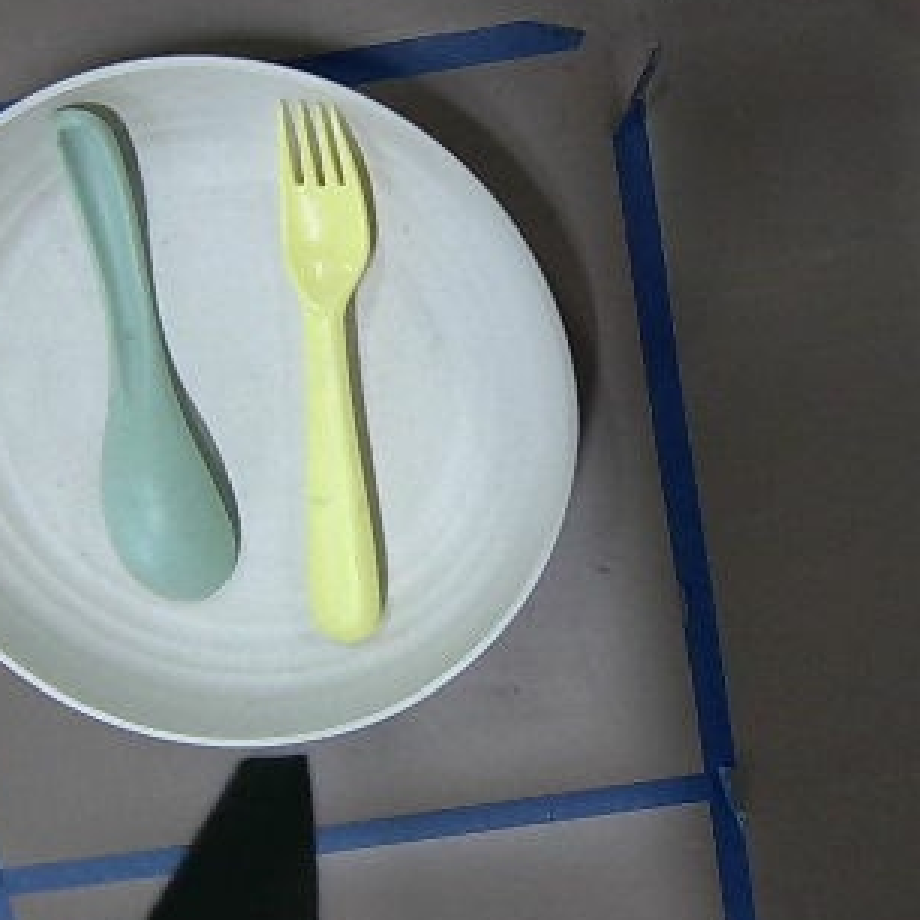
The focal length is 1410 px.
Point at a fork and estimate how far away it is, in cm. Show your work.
Position in the image: (323, 187)
Endpoints: (323, 105), (336, 637)
Apparent size = √((336 - 323)² + (637 - 105)²) = 532 px
Real size ≈ 15.9 cm
Distance from the camera = focal length × real size / apparent size = 1410 × 15.9 / 532 = 42.1 cm
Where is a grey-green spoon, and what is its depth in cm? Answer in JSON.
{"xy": [169, 512], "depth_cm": 41.7}
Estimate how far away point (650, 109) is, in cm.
40.2
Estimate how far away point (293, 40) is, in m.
0.397
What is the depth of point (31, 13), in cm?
39.4
